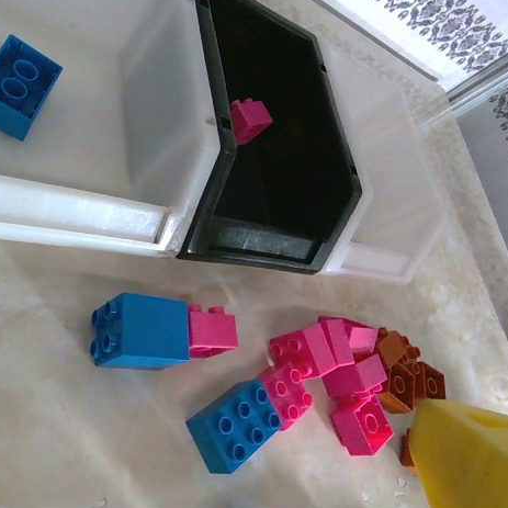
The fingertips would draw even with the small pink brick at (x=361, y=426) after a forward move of 147mm.
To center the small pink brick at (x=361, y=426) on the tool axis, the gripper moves 114mm to the right and 158mm down.
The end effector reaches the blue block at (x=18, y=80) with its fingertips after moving 95mm to the left, 59mm up and 177mm forward.
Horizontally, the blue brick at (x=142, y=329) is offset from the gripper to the left.
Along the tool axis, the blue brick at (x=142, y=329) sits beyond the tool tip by 106mm.
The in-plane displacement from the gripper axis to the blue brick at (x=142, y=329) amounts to 26mm to the left and 50mm down.
